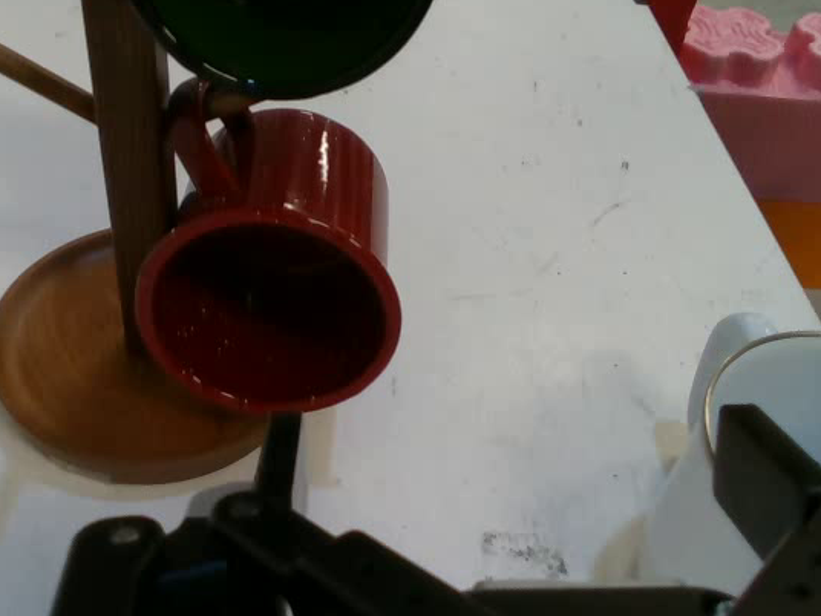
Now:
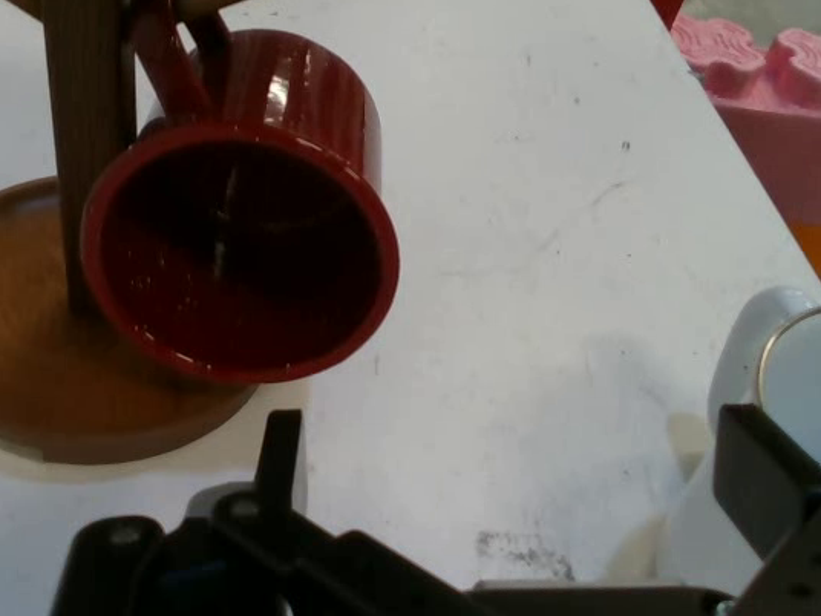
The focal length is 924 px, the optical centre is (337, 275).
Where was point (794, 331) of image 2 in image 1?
[743, 359]
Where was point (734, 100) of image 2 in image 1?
[754, 88]
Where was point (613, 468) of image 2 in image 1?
[603, 473]
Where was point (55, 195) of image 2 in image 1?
[111, 248]
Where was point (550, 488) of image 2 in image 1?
[547, 492]
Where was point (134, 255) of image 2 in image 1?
[179, 307]
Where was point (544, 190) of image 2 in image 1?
[547, 214]
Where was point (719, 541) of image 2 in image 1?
[680, 541]
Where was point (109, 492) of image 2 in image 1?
[167, 508]
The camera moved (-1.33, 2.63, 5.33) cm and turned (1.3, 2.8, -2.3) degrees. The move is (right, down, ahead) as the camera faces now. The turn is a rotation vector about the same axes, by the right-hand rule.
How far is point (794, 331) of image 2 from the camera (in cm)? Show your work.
In image 1: (743, 359)
Lens distortion: small
With the camera's turn undone = (743, 359) rotated by (-1.3, -2.8, 2.3) degrees = (687, 393)
Disparity in x = 687 - 794 = -107 px
Pixels from centre = 687 - 337 = 350 px
Depth = (focal length * move right - pixels from centre * move ahead) / disparity = (924 * (-1.33) - 350 * 5.33) / (-107) = (-1228.92 - 1865.5) / (-107) = -3094.42 / (-107) = 28.9 cm
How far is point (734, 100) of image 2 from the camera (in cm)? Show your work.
In image 1: (754, 88)
Lens distortion: small
With the camera's turn undone = (754, 88) rotated by (-1.3, -2.8, 2.3) degrees = (706, 129)
Disparity in y = 129 - 100 = 29 px
Pixels from centre = 129 - 275 = -146 px
Depth = (focal length * move down - pixels from centre * move ahead) / disparity = (924 * 2.63 - (-146) * 5.33) / 29 = (2430.12 - (-778.18)) / 29 = 3208.3 / 29 = 110.6 cm
